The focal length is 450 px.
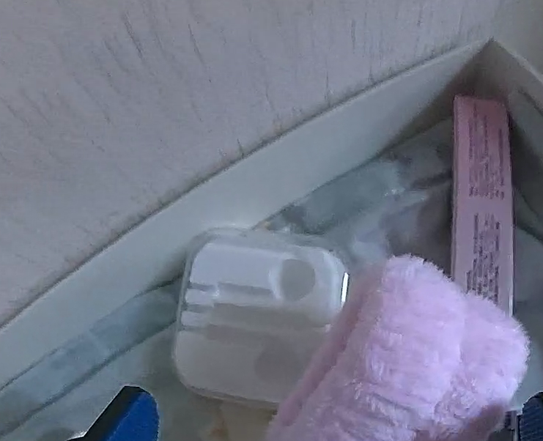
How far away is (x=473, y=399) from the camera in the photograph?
0.086 m

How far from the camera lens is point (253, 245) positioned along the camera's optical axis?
15.9 centimetres

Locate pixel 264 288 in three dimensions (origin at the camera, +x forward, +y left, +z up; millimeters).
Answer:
(154, 2, -23)

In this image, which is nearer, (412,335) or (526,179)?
(412,335)

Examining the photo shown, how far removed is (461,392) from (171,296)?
0.374 ft

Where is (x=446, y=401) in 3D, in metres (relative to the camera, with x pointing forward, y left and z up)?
(0.087, -0.038, -0.039)

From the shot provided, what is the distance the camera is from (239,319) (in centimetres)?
15.4

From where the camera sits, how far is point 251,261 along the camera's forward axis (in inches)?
6.19

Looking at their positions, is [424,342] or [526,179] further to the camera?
[526,179]

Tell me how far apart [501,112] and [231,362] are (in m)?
0.144

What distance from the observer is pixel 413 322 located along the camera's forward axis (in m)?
0.090

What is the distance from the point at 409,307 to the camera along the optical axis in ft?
0.301

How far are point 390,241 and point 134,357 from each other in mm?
105

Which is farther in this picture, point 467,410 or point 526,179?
point 526,179

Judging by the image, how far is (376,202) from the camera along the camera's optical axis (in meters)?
0.170

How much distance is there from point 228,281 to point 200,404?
44mm

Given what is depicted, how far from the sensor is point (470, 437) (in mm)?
88

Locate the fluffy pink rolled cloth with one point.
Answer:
(396, 387)
